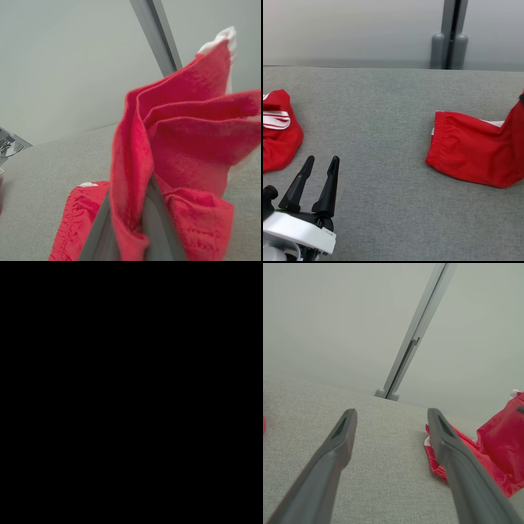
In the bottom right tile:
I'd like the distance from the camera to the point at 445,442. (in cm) ~7.8 cm
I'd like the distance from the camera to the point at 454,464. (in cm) ~6.9 cm
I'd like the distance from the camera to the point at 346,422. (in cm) ~9.1 cm
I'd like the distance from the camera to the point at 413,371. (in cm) ~78.6 cm
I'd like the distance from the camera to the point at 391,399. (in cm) ~83.7 cm
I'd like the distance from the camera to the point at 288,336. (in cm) ~62.3 cm
